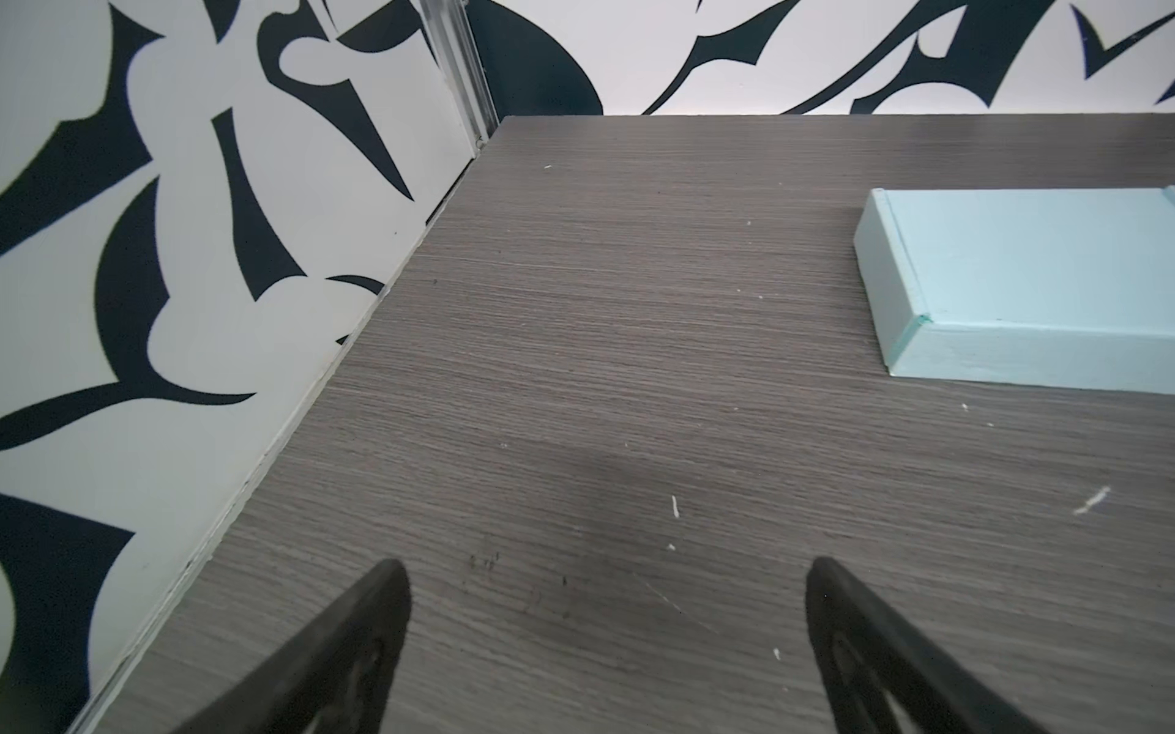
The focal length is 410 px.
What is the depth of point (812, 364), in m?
0.24
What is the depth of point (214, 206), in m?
0.27
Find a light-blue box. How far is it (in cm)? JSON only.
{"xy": [1022, 286], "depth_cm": 20.6}
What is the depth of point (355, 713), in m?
0.08
